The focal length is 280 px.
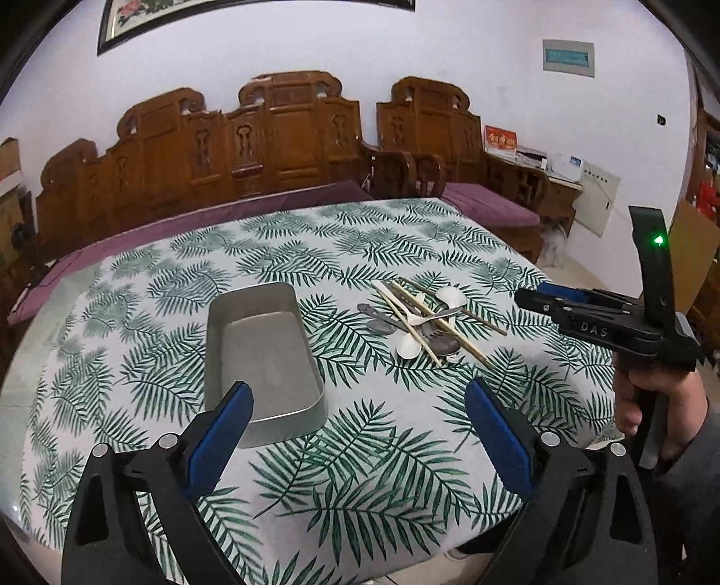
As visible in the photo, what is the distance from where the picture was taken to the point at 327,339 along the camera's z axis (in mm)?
373

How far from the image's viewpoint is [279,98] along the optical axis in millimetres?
1049

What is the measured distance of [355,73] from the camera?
1.086m

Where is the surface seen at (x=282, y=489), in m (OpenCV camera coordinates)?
(-0.074, 0.177, 0.217)

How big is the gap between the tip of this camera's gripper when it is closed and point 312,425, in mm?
160

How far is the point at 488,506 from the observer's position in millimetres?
198

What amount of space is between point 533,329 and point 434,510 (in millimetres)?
326

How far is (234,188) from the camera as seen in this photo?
3.856 ft

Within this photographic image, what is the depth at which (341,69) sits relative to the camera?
105.7cm

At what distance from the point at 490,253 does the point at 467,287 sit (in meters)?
0.177

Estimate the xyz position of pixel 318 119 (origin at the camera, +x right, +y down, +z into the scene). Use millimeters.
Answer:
(-209, -947, 1159)

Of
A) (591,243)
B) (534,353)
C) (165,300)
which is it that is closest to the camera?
(534,353)

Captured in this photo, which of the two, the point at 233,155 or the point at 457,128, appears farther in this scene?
the point at 457,128

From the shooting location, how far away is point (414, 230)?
649 mm

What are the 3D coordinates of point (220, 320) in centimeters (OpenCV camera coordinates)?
(-20.2, 2.0, 36.7)

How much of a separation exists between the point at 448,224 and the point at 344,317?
454mm

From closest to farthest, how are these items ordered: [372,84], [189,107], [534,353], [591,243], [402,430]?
[402,430]
[534,353]
[189,107]
[372,84]
[591,243]

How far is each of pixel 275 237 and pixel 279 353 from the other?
355 millimetres

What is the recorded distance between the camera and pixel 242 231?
2.113 feet

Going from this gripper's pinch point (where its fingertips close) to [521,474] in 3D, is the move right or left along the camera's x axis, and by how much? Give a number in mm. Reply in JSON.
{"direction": "right", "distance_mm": 51}

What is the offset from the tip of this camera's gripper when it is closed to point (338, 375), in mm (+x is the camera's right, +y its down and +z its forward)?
(-25, 49, 197)

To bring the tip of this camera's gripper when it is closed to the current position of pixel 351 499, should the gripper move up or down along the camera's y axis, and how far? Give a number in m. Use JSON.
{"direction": "down", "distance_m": 0.146}

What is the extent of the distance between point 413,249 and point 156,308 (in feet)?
1.745

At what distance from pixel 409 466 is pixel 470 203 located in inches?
45.27

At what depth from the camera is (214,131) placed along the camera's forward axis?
1024 millimetres

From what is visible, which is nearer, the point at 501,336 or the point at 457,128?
the point at 501,336
